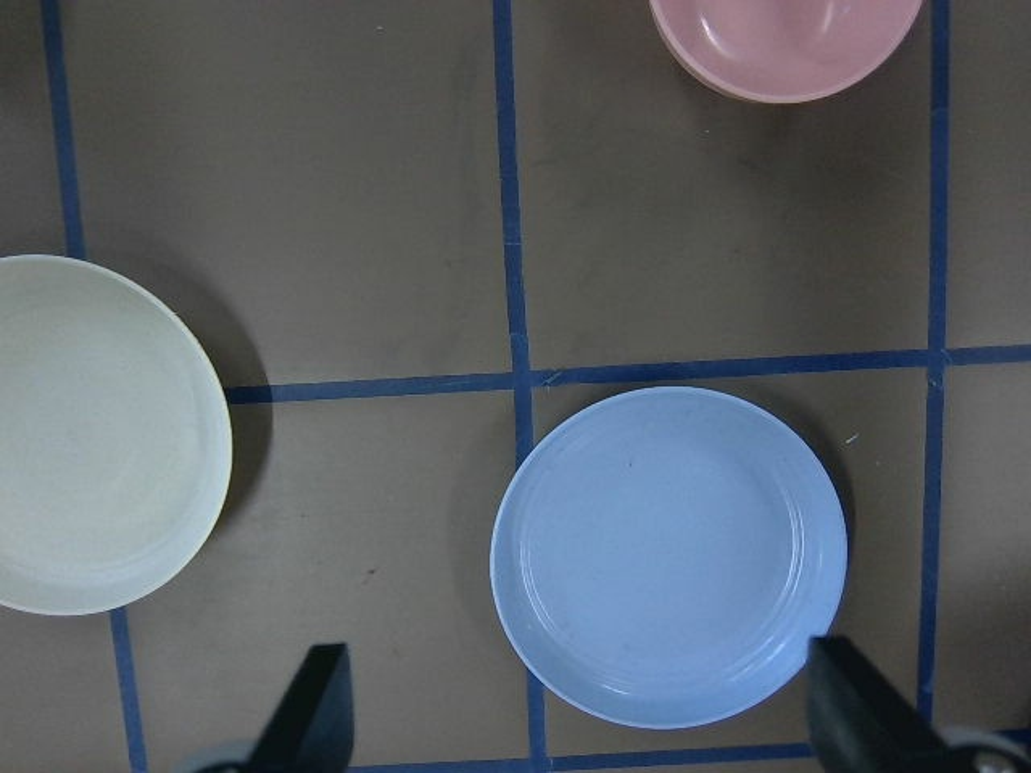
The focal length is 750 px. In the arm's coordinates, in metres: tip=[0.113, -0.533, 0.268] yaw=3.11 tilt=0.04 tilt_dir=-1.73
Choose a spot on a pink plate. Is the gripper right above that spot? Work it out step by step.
Pink plate: pixel (753, 49)
Spot straight below the gripper: (539, 456)
Gap right in the picture ≈ 0.120 m
Gap up in the picture ≈ 0.219 m
Picture right, in the arm's axes = (cos(yaw), sin(yaw)) = (cos(3.11), sin(3.11)) = (-1.000, 0.032)
Picture up, in the arm's axes = (-sin(yaw), cos(yaw)) = (-0.032, -1.000)
Move = gap right × picture right + gap up × picture up = 0.120 × (-1.000, 0.032) + 0.219 × (-0.032, -1.000) = (-0.127, -0.215) m
Target = tip + move = (0.113, -0.533) + (-0.127, -0.215) = (-0.014, -0.748) m
Length of the move = √((-0.127)² + (-0.215)²) = 0.250 m
Lined up (within 0.02 m)? 0.250 ≥ 0.02, so no
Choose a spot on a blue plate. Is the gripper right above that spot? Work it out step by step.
Blue plate: pixel (667, 548)
Spot straight below the gripper: (539, 456)
Gap right in the picture ≈ 0.075 m
Gap up in the picture ≈ -0.060 m
Picture right, in the arm's axes = (cos(yaw), sin(yaw)) = (cos(3.11), sin(3.11)) = (-1.000, 0.032)
Picture up, in the arm's axes = (-sin(yaw), cos(yaw)) = (-0.032, -1.000)
Move = gap right × picture right + gap up × picture up = 0.075 × (-1.000, 0.032) + (-0.060) × (-0.032, -1.000) = (-0.073, 0.062) m
Target = tip + move = (0.113, -0.533) + (-0.073, 0.062) = (0.040, -0.471) m
Length of the move = √((-0.073)² + 0.062²) = 0.096 m
Lined up (within 0.02 m)? 0.096 ≥ 0.02, so no
